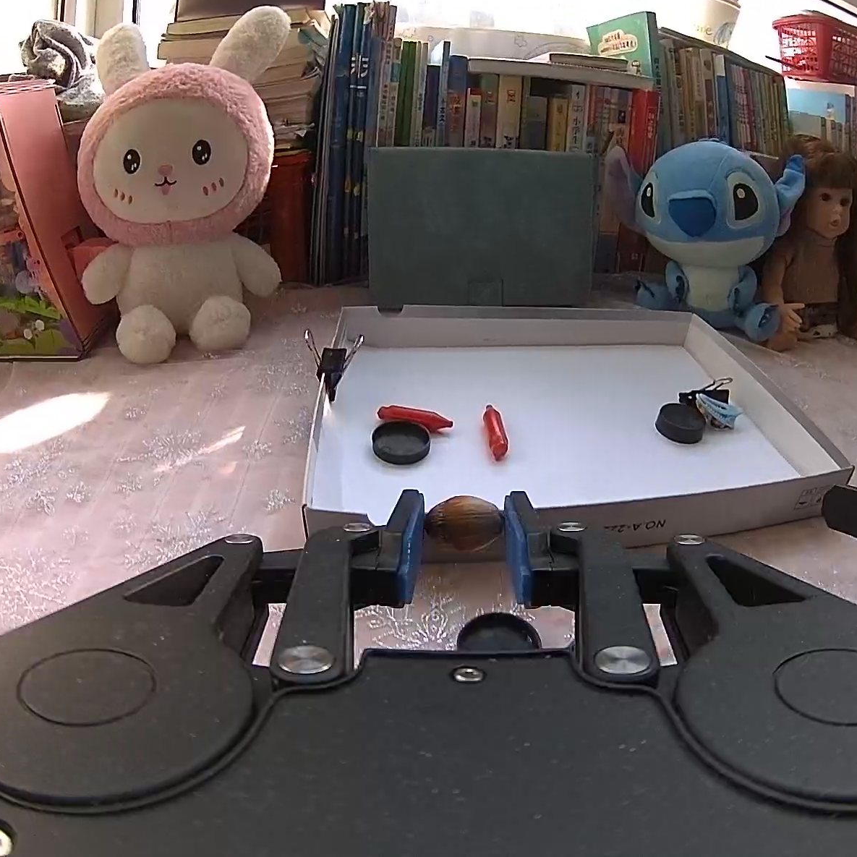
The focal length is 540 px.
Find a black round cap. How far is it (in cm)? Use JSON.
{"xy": [400, 443], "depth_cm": 30.4}
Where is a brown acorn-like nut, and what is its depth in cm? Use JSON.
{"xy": [464, 522], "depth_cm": 15.2}
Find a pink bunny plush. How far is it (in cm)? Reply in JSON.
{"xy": [175, 156], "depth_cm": 33.0}
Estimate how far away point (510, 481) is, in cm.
29.1
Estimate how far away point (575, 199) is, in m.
0.492
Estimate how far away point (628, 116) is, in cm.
53.3
